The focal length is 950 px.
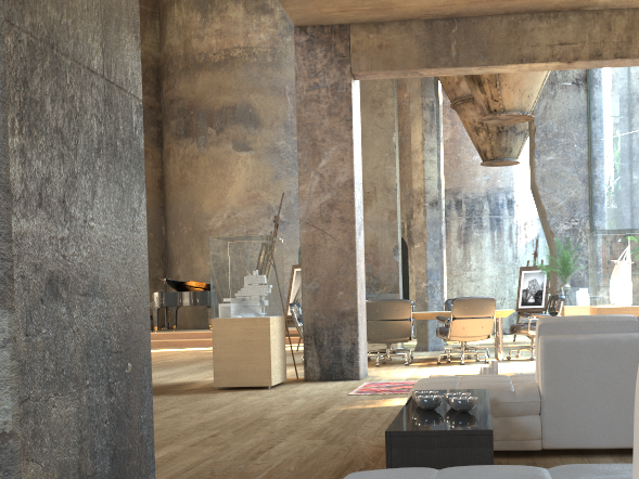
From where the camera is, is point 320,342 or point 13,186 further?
point 320,342

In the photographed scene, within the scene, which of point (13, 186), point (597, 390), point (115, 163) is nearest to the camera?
point (13, 186)

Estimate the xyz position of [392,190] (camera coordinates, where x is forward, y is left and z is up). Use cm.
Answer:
(1735, -132, 88)

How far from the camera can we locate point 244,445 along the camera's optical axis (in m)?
5.57

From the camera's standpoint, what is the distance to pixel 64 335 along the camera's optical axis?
3062 mm

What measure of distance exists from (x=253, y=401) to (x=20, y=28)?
575 cm

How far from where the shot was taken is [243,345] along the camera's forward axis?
9.56m

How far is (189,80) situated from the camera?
82.8 ft

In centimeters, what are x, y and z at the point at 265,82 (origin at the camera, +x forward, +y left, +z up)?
(2467, 133, 391)

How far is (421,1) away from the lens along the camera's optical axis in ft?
32.2

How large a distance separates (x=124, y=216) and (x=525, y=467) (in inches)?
73.8

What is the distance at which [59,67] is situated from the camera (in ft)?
10.4

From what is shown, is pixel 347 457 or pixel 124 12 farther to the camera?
pixel 347 457

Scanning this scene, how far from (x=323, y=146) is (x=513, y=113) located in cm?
505

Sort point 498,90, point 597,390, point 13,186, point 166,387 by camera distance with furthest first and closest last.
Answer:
point 498,90 > point 166,387 > point 597,390 > point 13,186

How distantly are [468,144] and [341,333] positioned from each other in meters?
14.1

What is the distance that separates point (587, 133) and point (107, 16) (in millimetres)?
13867

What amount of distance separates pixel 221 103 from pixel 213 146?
1105 mm

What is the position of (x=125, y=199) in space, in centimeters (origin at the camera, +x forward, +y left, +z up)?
(365, 72, 14)

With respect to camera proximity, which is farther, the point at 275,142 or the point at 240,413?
the point at 275,142

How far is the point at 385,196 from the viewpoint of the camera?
17347 millimetres

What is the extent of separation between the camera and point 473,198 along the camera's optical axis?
77.2ft

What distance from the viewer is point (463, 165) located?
77.4 feet
